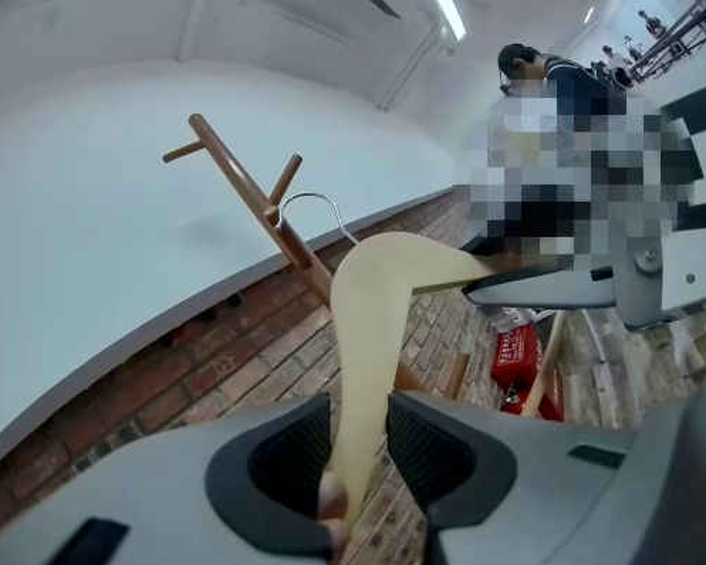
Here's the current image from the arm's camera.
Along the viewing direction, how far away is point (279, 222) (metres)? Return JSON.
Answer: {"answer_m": 0.217}
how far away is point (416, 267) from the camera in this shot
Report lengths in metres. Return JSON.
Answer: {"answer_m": 0.129}
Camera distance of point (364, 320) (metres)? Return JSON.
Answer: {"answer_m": 0.111}
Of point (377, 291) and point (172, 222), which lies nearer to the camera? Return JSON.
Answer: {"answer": "point (377, 291)"}
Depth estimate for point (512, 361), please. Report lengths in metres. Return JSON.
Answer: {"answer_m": 0.799}
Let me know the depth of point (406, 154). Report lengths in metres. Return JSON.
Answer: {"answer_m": 1.504}
